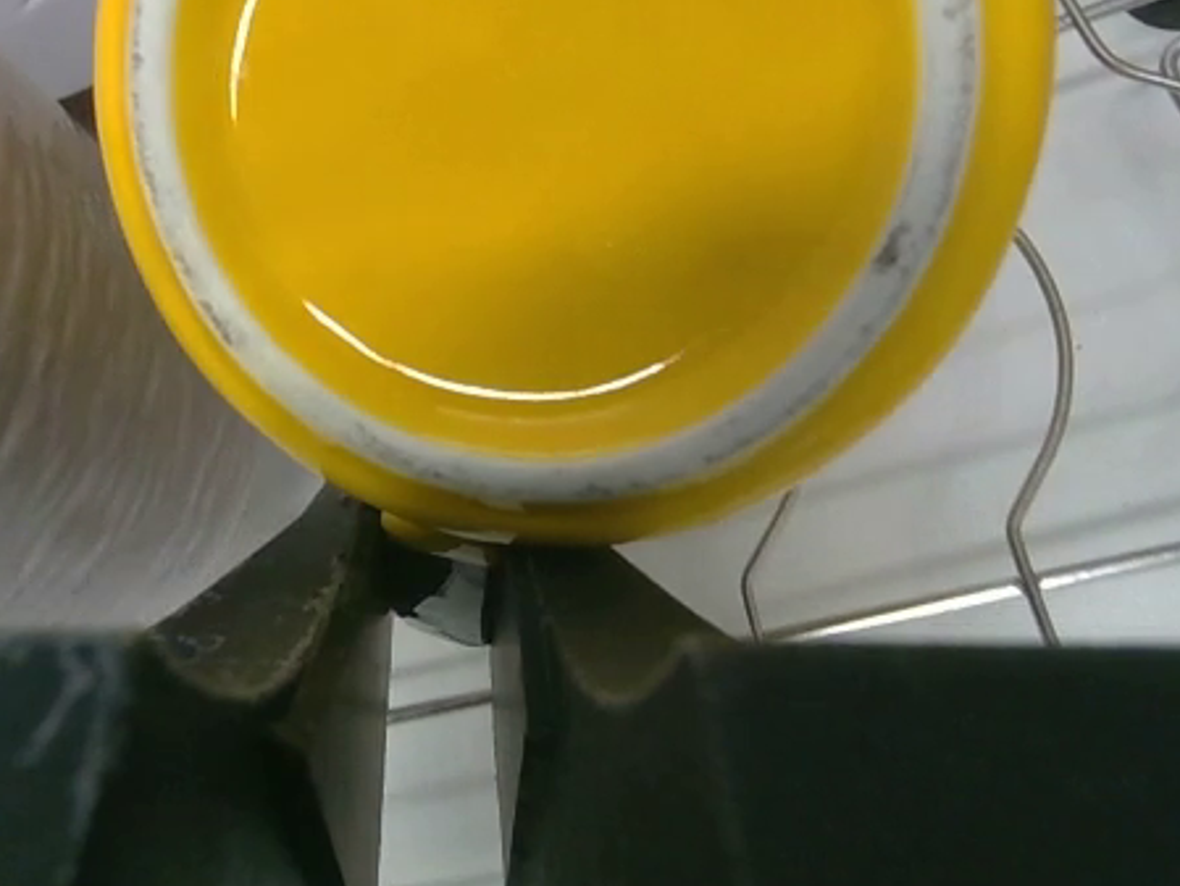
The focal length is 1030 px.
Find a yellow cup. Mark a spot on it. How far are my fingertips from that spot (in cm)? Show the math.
Where the fingertips would meet: at (443, 460), depth ≈ 14.9 cm
Yellow cup: at (574, 67), depth ≈ 9.8 cm
Forward = object depth - fingertip depth = 9.8 - 14.9 = -5.1 cm
Right of the fingertips ≈ 1.3 cm
Down from the fingertips ≈ -4.4 cm
Total distance = √(forward² + right² + down²) = √((-5.1)² + 1.3² + (-4.4)²) = 6.9 cm
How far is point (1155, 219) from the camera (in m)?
0.194
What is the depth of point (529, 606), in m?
0.087
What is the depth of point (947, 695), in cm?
3.3
